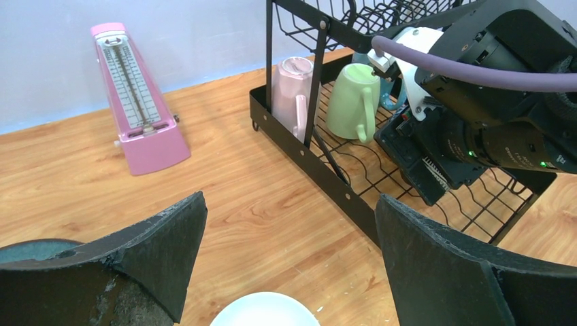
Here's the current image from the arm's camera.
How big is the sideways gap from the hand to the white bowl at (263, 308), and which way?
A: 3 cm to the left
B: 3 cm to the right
A
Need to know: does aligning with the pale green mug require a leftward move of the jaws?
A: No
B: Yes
A
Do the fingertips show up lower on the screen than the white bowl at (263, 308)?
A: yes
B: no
B
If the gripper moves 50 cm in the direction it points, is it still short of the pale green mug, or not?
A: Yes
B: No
B
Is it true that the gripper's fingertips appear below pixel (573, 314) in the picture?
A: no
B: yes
A
